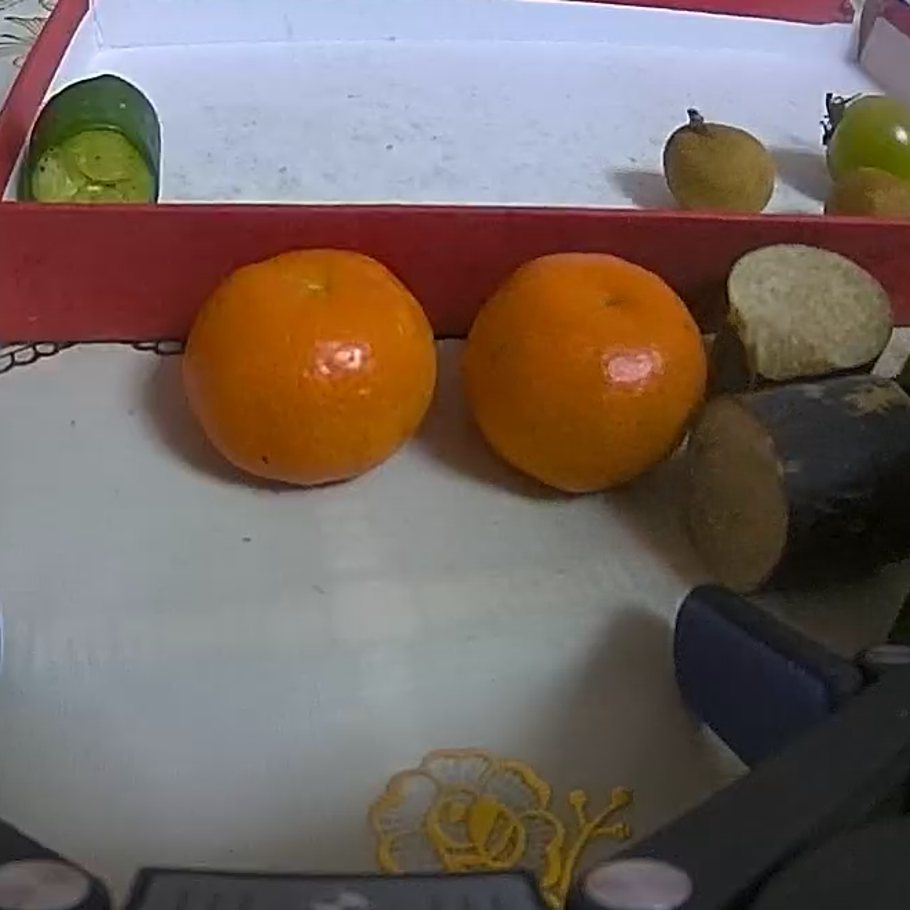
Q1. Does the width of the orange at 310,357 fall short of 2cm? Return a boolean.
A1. False

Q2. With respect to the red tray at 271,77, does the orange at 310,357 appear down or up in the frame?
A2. Down

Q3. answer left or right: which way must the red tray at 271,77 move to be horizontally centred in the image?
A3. Right

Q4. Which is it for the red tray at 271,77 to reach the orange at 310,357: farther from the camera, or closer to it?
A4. Closer

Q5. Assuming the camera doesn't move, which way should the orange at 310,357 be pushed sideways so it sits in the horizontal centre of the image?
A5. Right

